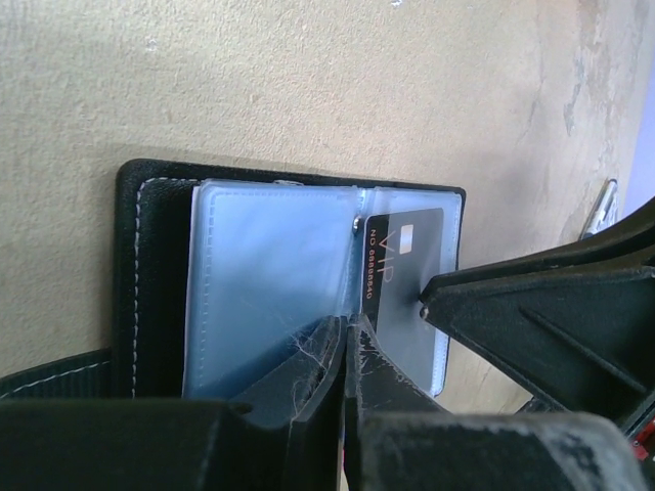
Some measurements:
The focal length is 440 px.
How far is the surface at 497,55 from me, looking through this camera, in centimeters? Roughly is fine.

around 21 centimeters

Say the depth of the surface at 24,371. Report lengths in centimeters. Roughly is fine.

around 9 centimeters

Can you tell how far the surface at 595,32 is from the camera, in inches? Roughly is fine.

around 13 inches

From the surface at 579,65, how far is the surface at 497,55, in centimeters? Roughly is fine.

around 15 centimeters

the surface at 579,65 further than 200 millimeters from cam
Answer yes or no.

yes

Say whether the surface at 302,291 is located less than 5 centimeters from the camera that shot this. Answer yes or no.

no

